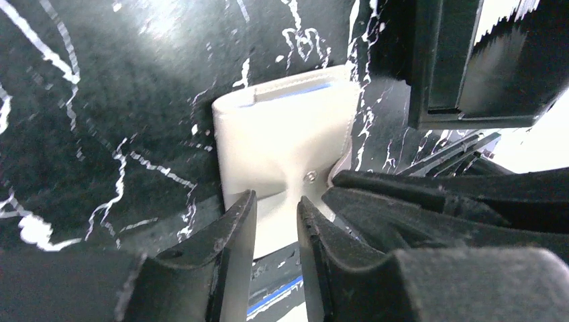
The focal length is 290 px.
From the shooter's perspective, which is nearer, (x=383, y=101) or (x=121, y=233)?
(x=121, y=233)

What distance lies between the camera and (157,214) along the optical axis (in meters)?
0.14

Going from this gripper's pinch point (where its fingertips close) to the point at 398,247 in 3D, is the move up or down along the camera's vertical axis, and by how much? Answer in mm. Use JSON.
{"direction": "down", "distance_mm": 20}

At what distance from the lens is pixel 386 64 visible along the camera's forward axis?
18.5cm

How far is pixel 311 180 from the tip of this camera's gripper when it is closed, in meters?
0.03

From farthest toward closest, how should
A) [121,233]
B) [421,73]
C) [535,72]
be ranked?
[535,72], [421,73], [121,233]

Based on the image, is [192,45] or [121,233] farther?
[121,233]

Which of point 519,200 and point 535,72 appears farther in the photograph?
point 535,72

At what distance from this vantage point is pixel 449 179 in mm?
134

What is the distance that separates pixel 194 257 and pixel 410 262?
2.04 inches

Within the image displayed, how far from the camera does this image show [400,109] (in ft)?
0.74

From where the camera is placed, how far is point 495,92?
18.3cm

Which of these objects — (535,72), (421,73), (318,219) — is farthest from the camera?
(535,72)

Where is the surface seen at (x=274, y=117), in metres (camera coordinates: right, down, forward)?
(-0.002, -0.021, 0.132)

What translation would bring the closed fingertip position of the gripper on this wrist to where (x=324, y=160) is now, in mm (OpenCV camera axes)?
(28, -20, 14)

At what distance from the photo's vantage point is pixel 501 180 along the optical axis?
123 mm

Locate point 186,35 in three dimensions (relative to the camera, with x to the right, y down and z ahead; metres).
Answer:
(-0.034, -0.047, 0.105)

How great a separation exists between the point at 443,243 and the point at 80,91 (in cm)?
14.0

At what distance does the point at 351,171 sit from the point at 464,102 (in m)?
0.09

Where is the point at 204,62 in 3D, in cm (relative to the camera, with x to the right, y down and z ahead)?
(-3.0, -4.0, 11.4)

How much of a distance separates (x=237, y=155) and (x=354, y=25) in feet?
0.30

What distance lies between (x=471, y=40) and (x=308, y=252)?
13.3 centimetres

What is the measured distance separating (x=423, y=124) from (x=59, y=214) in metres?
0.20

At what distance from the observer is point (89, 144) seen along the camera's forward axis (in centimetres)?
10.4

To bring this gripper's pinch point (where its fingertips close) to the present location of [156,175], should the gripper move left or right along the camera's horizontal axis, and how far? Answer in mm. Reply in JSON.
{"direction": "left", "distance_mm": 52}

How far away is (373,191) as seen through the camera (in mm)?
151

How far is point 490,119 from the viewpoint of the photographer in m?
0.17
